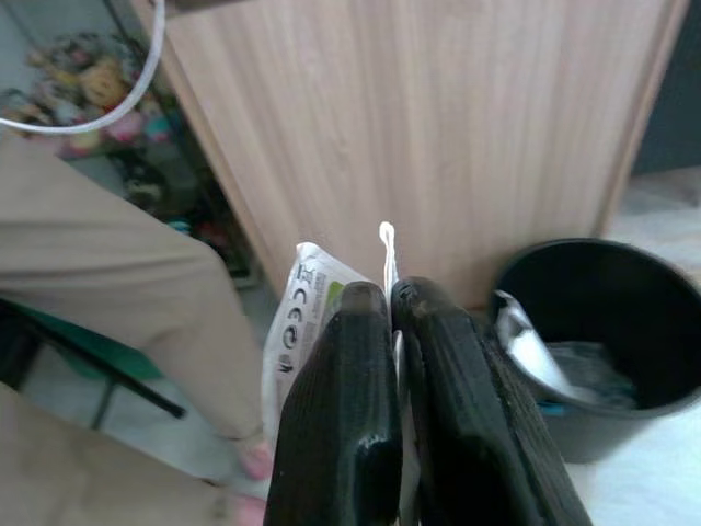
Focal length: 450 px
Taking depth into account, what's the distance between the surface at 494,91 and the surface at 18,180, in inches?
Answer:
That's roughly 20.6 inches.
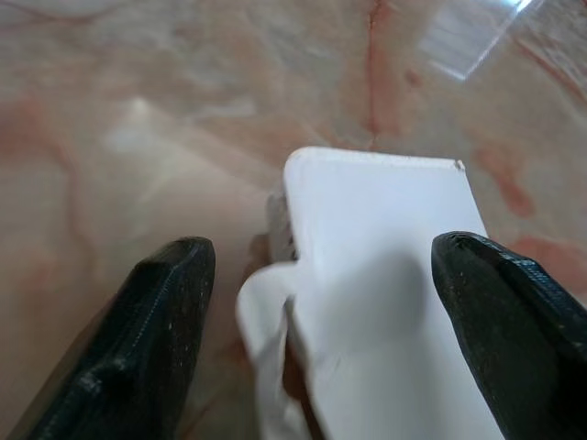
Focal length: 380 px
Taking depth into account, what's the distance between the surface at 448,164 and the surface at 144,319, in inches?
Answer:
That's roughly 4.8 inches.
